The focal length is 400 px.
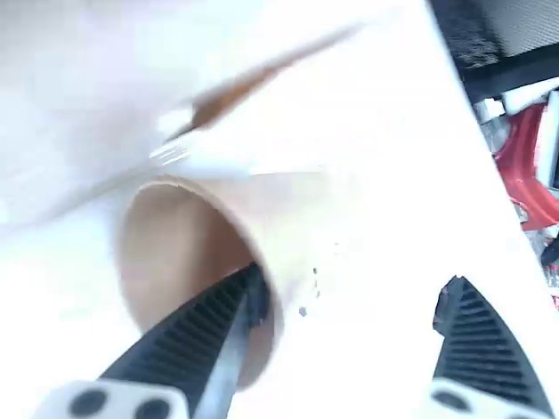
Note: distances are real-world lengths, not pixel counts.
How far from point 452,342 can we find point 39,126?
0.562ft

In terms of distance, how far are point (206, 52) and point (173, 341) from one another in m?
0.166

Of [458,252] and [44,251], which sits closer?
[44,251]

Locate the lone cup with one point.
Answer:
(198, 253)

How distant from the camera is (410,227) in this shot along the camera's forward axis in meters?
0.297

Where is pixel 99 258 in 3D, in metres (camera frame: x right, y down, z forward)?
(-0.080, 0.022, 0.178)

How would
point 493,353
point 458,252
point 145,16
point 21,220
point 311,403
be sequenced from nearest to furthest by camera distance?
point 493,353
point 21,220
point 145,16
point 311,403
point 458,252

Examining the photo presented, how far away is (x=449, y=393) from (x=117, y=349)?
0.506ft

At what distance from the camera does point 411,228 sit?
0.977ft

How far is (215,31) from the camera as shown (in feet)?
0.714

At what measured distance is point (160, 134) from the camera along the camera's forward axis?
0.198m

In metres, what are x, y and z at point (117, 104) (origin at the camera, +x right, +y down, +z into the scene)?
(-0.076, -0.049, 0.188)

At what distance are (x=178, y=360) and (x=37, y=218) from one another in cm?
11.1

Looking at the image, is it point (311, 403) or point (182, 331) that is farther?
point (311, 403)

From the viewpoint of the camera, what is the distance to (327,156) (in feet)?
0.840

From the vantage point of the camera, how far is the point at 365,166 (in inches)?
10.76

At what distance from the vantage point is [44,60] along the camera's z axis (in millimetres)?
171

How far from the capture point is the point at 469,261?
0.335m
